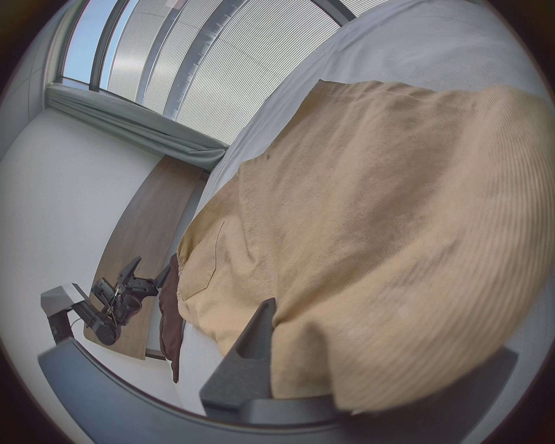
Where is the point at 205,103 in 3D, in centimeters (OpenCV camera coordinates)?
(-52.7, -89.4, 87.2)

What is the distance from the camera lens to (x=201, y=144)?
105.9 cm

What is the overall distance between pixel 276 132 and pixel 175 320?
20.94 inches

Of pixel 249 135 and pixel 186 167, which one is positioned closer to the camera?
pixel 249 135

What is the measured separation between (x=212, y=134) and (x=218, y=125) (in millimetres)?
95

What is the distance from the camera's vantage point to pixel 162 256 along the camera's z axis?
2.585 feet

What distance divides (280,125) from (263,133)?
86 mm

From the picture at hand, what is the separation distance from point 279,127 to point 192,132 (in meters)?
1.095

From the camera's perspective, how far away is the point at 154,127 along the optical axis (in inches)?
32.94

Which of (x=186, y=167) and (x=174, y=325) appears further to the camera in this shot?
(x=186, y=167)

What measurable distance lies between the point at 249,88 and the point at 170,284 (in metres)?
1.236

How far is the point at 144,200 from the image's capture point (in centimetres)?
84.9

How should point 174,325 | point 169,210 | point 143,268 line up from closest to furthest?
1. point 174,325
2. point 143,268
3. point 169,210

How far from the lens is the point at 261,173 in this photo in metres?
0.231

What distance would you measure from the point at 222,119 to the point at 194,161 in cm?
40.3

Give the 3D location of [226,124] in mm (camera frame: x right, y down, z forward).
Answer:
(-396, -785, 1040)

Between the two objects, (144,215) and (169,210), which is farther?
(169,210)

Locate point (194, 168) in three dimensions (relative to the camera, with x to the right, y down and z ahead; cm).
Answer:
(-73.6, -49.0, 121.6)

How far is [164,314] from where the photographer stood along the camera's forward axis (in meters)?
0.372

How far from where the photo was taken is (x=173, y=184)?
103.6cm

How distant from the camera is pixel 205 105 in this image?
0.889 metres

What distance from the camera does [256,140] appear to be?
380mm

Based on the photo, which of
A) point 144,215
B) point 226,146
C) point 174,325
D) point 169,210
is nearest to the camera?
point 174,325
